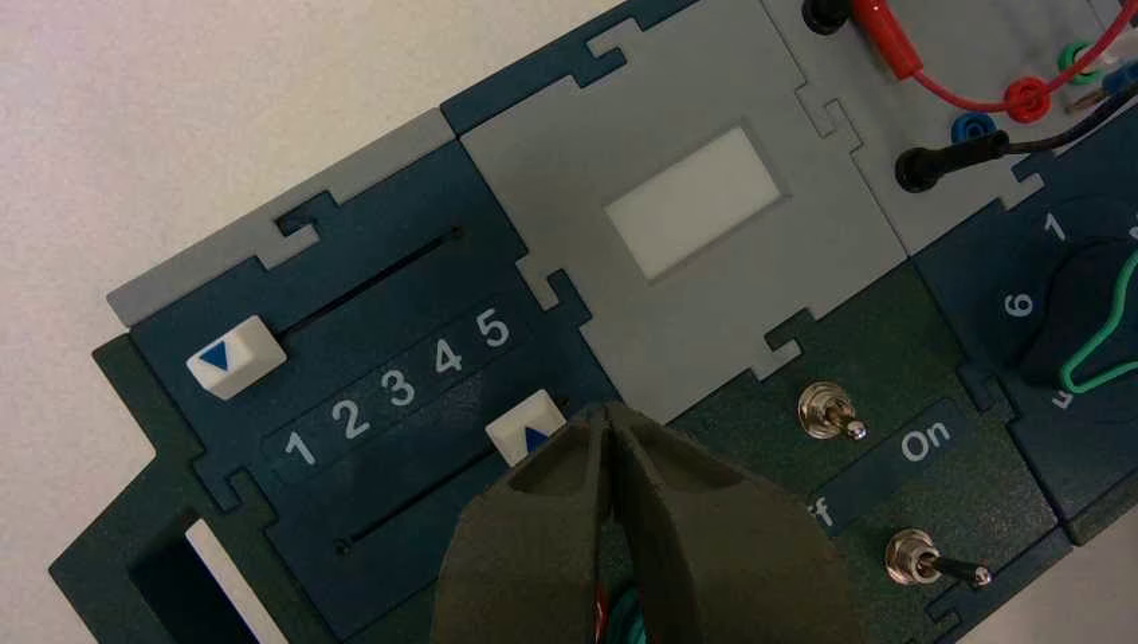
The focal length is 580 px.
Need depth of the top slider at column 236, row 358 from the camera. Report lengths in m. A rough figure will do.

0.14 metres

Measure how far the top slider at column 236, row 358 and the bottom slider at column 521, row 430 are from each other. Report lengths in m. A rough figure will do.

0.07 metres

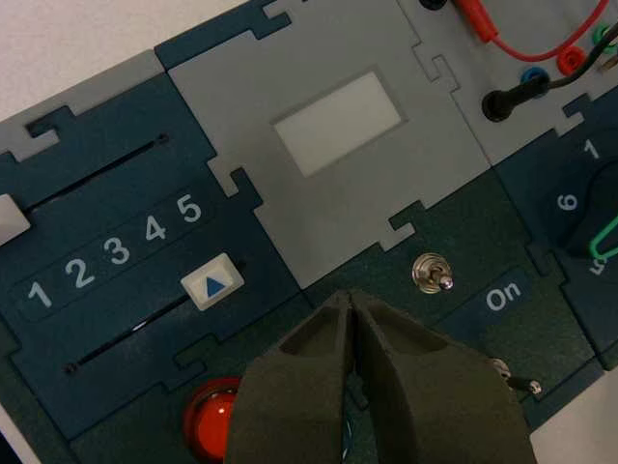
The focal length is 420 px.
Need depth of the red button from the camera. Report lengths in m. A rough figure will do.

0.15 metres

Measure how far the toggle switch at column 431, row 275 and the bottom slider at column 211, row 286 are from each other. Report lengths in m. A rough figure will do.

0.09 metres

